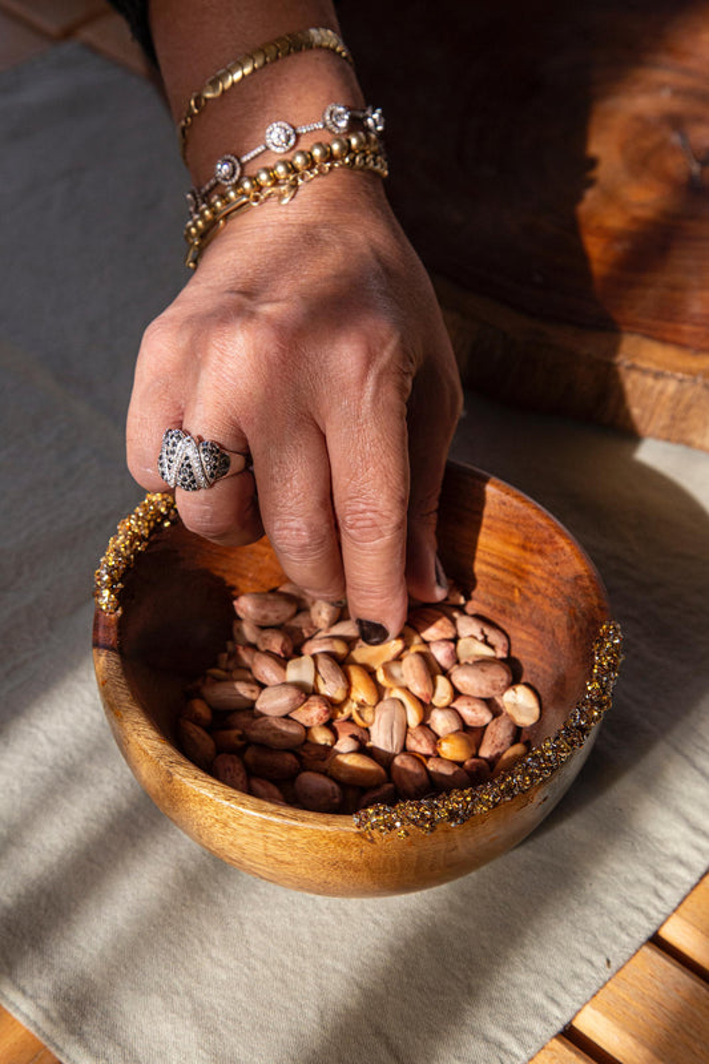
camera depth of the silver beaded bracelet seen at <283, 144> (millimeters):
437
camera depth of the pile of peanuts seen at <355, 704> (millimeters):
437
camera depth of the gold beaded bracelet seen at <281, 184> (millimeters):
434
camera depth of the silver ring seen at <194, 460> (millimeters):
400
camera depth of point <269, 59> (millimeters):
445
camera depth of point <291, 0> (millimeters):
456
